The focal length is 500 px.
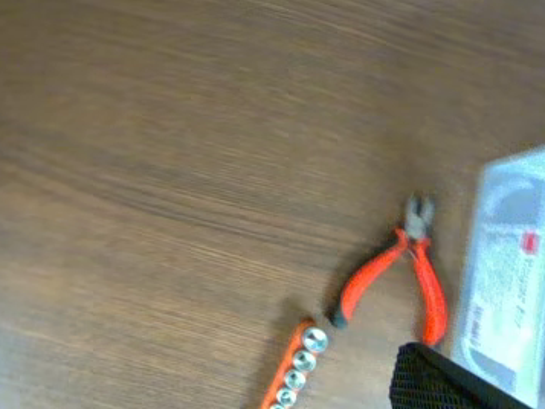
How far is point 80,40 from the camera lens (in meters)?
0.347

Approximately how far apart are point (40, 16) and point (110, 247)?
181mm

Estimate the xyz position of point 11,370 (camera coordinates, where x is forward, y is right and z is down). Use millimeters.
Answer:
(333, -187, 120)

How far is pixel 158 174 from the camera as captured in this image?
354mm

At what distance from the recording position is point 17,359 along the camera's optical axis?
334 millimetres

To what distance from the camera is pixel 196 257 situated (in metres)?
0.356

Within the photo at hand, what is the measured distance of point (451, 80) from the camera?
39.0cm

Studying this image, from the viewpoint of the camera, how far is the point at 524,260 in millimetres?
308

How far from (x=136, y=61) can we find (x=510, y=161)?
0.880 feet

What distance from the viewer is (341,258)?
37.3 cm

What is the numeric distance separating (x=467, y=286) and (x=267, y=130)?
0.178 m

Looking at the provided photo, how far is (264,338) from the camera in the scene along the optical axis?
0.363 meters

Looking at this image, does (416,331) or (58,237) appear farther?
(416,331)

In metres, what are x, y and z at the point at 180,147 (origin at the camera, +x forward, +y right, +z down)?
(0.357, -0.067, -0.042)

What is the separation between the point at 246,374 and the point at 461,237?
0.610 ft

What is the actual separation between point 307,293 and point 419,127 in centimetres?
14.7

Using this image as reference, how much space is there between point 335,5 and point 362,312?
227 mm

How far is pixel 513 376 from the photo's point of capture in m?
0.295

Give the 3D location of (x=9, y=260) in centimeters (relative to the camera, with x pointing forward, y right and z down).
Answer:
(33.5, -19.0, 4.1)

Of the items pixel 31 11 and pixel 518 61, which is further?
pixel 518 61

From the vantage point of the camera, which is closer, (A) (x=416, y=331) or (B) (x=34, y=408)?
(B) (x=34, y=408)
